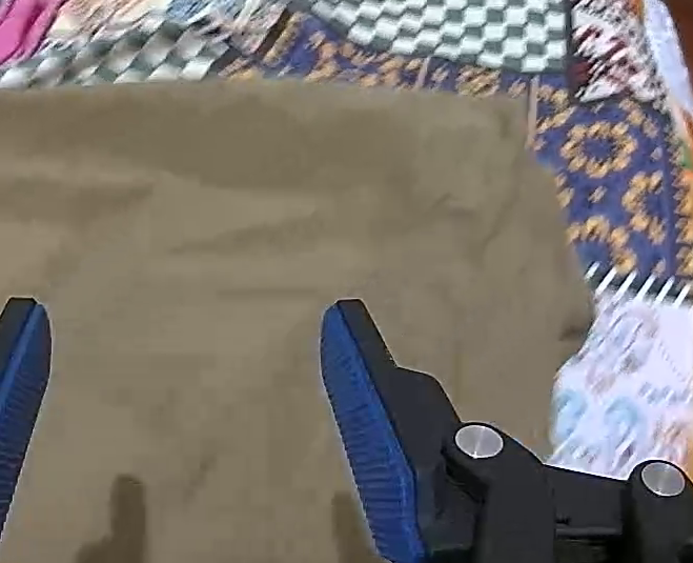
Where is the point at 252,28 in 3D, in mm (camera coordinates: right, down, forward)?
(-54, -152, 369)

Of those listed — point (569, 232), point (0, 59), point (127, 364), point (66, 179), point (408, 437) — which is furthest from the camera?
point (0, 59)

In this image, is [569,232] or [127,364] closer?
[127,364]

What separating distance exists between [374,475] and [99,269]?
183mm

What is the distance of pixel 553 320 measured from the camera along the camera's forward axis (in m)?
0.258

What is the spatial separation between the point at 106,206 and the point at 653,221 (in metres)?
0.261

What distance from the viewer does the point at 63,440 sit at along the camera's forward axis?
7.39 inches

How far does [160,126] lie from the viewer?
0.934 ft

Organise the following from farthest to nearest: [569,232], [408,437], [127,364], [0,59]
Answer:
1. [0,59]
2. [569,232]
3. [127,364]
4. [408,437]

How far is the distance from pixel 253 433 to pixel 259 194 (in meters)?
0.105

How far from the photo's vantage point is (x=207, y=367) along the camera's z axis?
0.748 feet

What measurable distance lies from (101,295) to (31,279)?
0.029 metres

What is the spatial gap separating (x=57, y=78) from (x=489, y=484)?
33.1 cm

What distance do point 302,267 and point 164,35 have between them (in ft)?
0.596

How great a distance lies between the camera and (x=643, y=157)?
32.4cm

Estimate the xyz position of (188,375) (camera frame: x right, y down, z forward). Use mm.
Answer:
(-54, 34, 223)

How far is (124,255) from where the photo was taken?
0.246 m

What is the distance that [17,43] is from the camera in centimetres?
37.4

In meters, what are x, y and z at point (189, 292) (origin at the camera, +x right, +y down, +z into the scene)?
(-0.059, 0.004, 0.243)

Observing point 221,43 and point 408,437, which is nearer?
point 408,437

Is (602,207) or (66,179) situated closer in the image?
(66,179)

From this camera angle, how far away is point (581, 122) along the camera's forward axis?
0.352 m

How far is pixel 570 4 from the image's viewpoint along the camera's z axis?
0.415 meters
